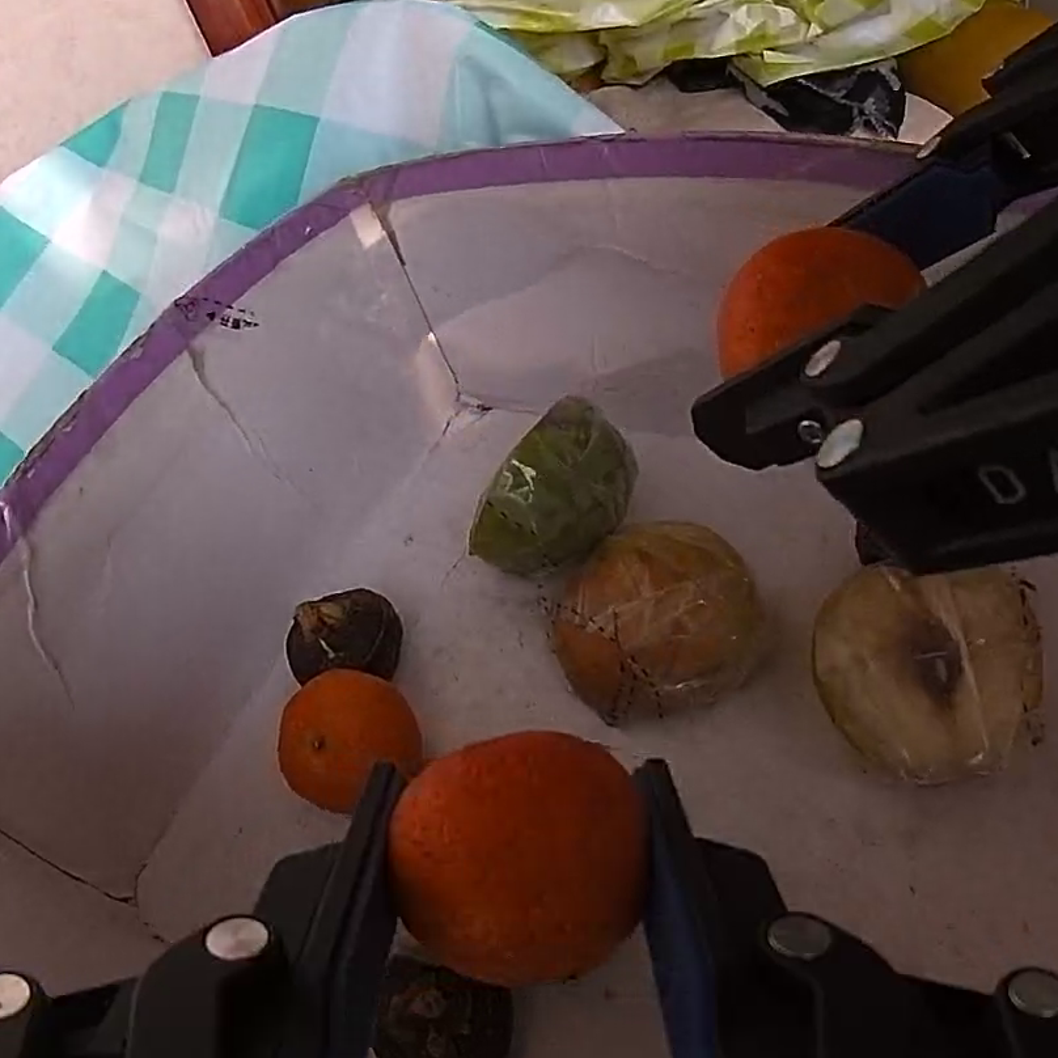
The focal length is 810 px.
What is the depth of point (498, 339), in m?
0.295
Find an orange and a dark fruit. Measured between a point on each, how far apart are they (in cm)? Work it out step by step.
Orange: pixel (347, 723), depth: about 21.2 cm
Dark fruit: pixel (355, 629), depth: about 24.6 cm
Offset in the image plane: about 2.4 cm
Depth offset = 24.6 - 21.2 = 3.4 cm
Distance = sqrt(offset in the image plane^2 + depth offset^2) = sqrt(2.4^2 + 3.4^2) = 4.2 cm
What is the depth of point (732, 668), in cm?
21.2
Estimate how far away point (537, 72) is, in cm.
25.8
